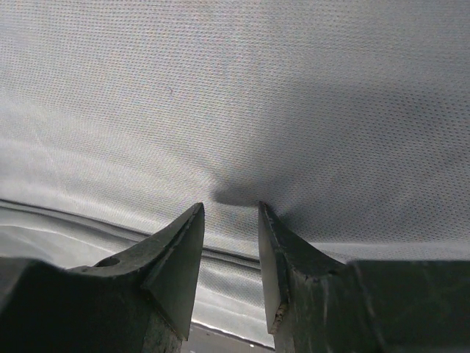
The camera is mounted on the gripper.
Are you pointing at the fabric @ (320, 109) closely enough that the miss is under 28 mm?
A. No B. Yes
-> A.
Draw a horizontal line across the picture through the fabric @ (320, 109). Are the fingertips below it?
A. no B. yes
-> B.
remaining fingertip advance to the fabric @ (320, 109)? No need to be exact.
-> 9 mm
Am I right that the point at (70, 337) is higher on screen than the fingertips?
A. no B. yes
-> A.
